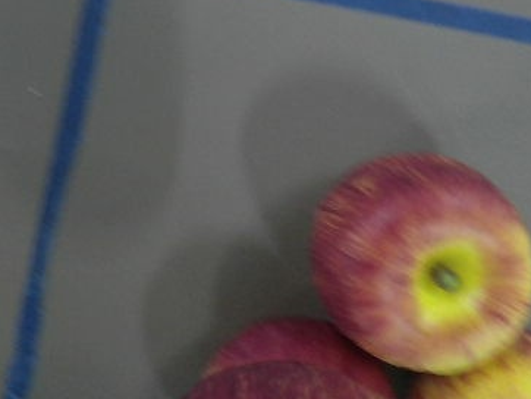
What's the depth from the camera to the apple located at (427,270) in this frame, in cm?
Somewhere near 21.0 cm.
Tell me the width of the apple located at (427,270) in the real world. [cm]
Maybe 6.7 cm.
